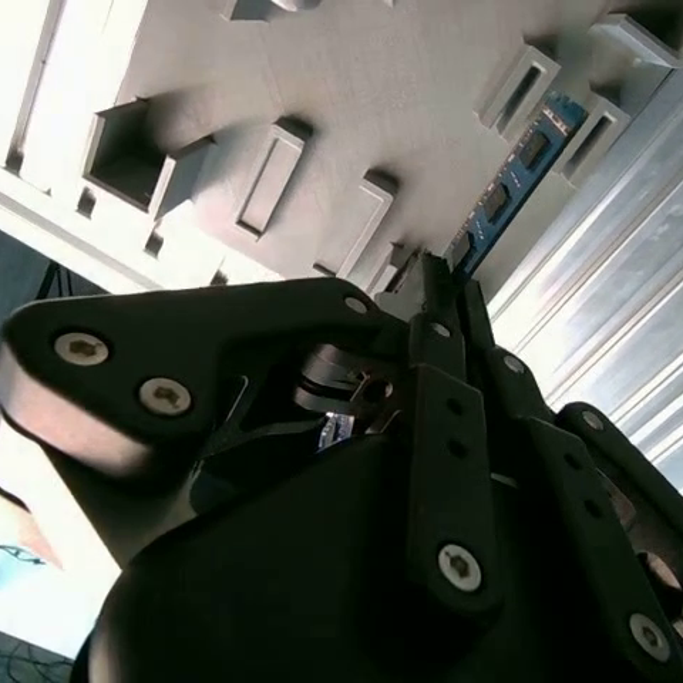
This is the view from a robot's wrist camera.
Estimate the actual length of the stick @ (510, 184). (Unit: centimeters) Roughly 5.2 centimeters at its longest.
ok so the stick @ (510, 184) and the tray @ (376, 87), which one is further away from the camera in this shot I'd go with the tray.
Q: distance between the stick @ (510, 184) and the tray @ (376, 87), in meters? I'd say 0.131 meters.
